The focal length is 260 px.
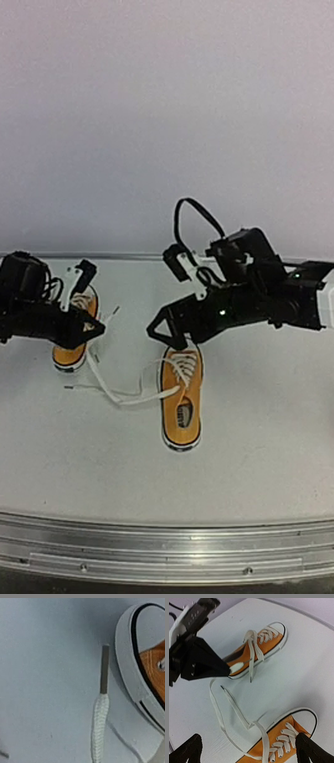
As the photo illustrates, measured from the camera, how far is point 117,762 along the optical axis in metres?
0.230

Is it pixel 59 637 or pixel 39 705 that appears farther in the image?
pixel 59 637

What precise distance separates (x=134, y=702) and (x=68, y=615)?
110 mm

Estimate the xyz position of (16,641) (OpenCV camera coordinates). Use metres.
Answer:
(-0.062, -0.035, 0.240)

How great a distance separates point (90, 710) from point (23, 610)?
0.117m

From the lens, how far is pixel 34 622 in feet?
0.824

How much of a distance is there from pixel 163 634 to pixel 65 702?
0.358 feet

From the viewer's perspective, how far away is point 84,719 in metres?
0.235

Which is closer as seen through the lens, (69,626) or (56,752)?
(56,752)

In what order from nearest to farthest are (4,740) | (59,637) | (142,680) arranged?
(4,740), (142,680), (59,637)

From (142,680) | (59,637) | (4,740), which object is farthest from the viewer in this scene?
(59,637)

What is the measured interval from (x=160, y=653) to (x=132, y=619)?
4.0 cm

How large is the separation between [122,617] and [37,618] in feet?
0.276

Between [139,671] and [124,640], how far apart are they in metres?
0.033

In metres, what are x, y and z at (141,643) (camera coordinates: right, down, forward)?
(0.053, -0.032, 0.231)

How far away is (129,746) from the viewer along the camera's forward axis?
0.779ft

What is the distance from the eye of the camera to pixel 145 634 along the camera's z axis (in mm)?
232

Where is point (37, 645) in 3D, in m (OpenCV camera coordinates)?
(-0.042, -0.032, 0.245)

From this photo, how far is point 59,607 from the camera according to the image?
264 mm

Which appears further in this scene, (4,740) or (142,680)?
(142,680)

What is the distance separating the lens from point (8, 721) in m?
0.216

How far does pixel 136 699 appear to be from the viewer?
24.4cm

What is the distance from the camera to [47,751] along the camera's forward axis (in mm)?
217
